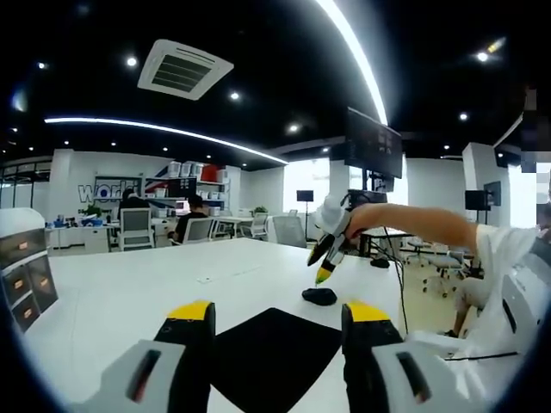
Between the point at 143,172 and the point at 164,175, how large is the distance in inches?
26.54

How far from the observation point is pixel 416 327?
3.668ft

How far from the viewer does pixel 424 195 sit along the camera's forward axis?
11.224ft

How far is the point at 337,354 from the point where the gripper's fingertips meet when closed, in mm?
251

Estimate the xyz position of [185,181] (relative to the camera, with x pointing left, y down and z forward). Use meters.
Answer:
(1.575, -0.605, 2.730)

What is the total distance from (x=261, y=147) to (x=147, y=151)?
339.0 cm

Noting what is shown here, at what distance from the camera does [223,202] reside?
573.5cm

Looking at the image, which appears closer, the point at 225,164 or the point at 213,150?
the point at 213,150

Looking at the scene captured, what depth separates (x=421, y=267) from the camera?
2639 mm

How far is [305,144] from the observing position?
4.569 m

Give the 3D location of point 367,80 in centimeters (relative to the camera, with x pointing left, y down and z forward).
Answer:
(-101.8, -158.6, 145.1)

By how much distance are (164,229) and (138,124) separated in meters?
2.074

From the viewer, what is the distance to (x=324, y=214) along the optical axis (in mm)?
385

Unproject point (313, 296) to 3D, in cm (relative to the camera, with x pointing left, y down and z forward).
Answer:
(-9.4, 21.3, 45.3)

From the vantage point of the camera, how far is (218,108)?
9.287ft

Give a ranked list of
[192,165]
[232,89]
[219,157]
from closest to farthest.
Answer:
[232,89]
[192,165]
[219,157]

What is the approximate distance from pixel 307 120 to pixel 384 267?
11.331 feet

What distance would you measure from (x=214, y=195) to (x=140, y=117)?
3429mm

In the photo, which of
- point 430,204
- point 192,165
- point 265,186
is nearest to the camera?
point 430,204

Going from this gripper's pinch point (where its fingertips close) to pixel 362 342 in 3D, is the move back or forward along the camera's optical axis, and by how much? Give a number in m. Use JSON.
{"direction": "back", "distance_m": 0.060}

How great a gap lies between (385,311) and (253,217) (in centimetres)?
384.5

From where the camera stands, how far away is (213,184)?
5450 millimetres

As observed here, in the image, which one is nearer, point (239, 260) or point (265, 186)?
point (239, 260)

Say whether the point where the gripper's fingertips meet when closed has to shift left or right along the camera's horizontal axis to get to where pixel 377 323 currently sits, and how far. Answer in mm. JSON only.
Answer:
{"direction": "right", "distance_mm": 57}

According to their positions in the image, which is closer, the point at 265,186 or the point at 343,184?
the point at 343,184

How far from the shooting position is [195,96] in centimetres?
178.2

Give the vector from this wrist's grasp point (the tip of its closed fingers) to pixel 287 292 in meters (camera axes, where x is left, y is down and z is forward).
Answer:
(-0.030, 0.176, 0.396)
